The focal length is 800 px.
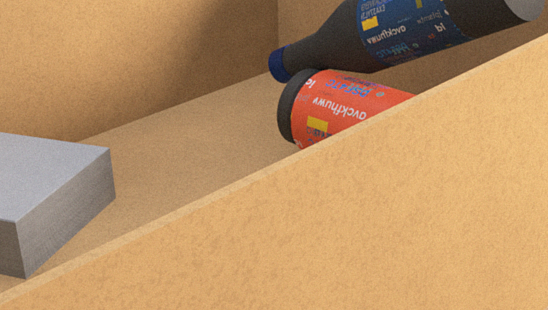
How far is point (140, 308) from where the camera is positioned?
22.0cm

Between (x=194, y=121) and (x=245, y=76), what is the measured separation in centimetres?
11.1

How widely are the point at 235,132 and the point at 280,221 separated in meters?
0.43

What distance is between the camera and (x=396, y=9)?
54.6cm

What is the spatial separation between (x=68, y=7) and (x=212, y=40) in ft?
0.52

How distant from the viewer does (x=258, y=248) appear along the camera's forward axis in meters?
0.25

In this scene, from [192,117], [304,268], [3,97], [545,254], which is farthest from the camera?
[192,117]

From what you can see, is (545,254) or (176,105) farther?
(176,105)

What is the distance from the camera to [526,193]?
38.9 cm

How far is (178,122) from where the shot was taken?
705 mm

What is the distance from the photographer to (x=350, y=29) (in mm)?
579

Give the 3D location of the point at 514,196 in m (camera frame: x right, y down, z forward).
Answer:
(0.114, 0.020, 0.379)

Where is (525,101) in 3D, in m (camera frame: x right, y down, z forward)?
(0.113, -0.024, 0.358)

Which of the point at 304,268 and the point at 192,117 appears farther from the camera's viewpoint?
the point at 192,117

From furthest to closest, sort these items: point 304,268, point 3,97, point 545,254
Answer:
1. point 3,97
2. point 545,254
3. point 304,268

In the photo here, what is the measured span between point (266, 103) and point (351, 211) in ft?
1.52

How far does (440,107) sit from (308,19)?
484 mm

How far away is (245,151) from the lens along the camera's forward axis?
647 millimetres

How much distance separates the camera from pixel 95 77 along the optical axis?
2.188 feet

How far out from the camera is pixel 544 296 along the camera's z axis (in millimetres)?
450

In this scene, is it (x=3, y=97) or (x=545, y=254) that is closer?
(x=545, y=254)

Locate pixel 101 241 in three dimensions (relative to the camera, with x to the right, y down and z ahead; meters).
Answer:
(-0.114, 0.057, 0.528)

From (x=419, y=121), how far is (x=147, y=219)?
298 mm
